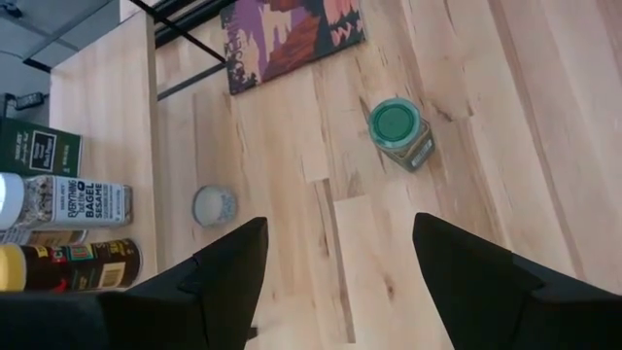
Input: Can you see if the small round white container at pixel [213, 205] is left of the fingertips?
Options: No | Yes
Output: Yes
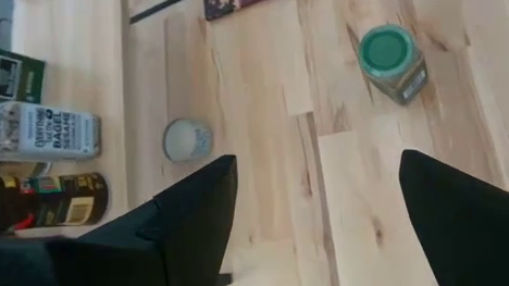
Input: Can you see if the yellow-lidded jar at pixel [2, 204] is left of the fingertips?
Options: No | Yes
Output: Yes
